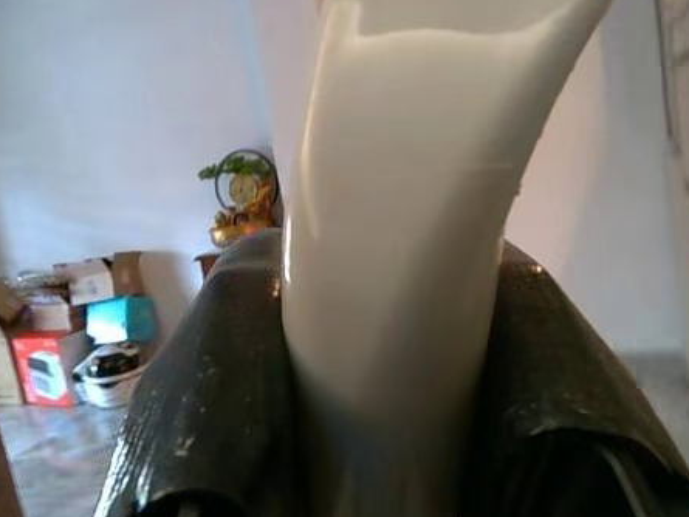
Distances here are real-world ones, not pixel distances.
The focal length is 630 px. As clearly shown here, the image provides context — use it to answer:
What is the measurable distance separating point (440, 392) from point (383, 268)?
0.046ft

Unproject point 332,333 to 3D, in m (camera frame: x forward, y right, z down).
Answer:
(0.060, -0.001, 0.007)

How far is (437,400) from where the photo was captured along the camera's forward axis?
0.062 meters

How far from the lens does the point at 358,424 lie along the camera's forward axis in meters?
0.063

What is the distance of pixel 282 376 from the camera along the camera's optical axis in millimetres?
63

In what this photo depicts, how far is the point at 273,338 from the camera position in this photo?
0.210 ft

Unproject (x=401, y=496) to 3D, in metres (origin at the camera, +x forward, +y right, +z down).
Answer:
(0.065, 0.006, 0.024)

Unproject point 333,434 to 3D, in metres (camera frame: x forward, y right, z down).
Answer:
(0.064, -0.001, 0.018)

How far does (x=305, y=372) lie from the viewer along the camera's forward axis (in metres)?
0.063

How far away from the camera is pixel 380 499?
0.215ft

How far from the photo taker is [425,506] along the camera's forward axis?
0.218 feet

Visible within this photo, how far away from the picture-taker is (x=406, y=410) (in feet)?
0.202

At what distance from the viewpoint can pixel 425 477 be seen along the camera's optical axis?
6.5cm
